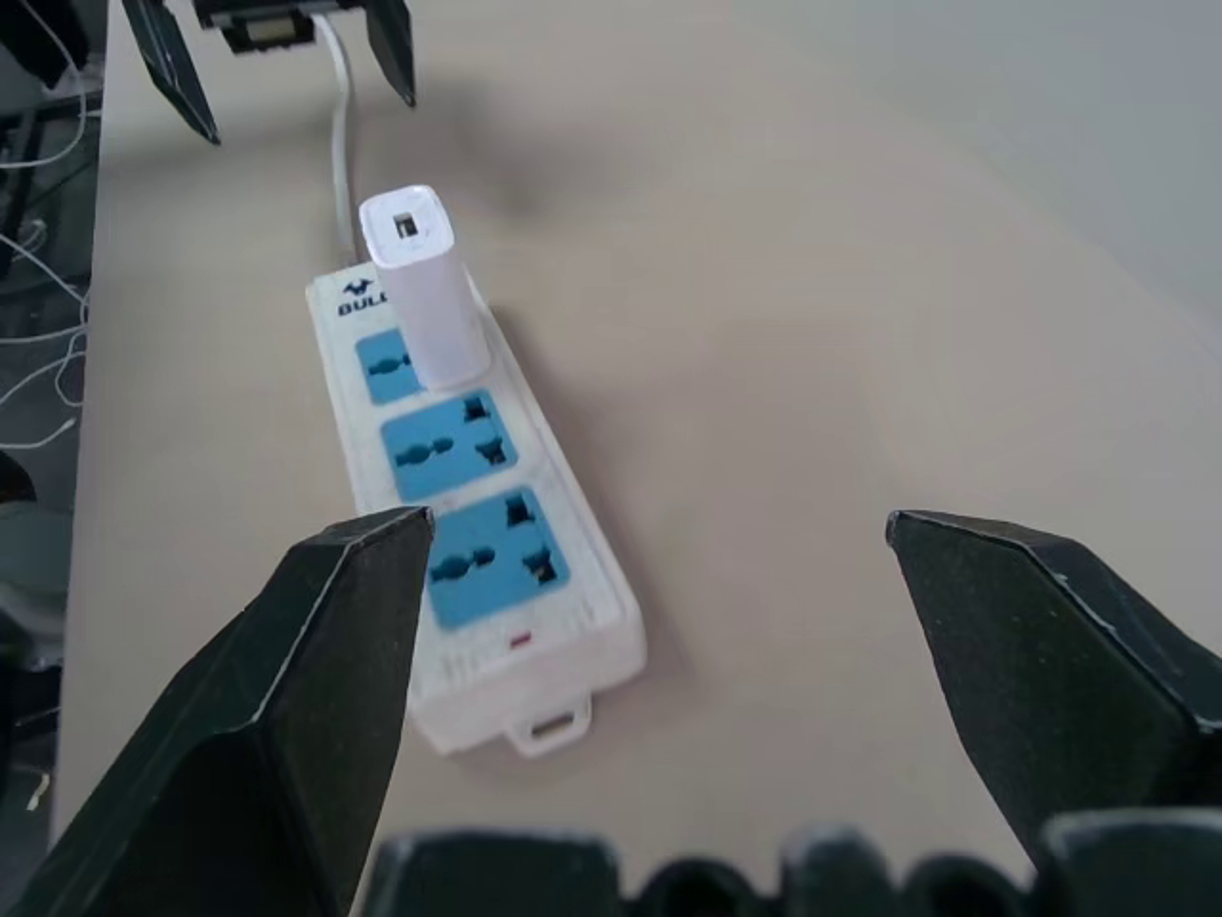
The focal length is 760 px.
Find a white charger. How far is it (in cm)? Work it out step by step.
Position in the image: (405, 224)
Edge pixels: (394, 191), (460, 385)
Apparent span = √((460 - 394)² + (385 - 191)²) = 205 px
Actual span ≈ 5.9 cm
Depth = focal length × actual span / apparent span = 760 × 5.9 / 205 = 21.9 cm
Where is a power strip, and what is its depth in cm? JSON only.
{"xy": [531, 629], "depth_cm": 18.1}
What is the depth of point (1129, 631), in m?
0.064
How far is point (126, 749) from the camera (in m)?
0.057
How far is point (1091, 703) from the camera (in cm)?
6.5
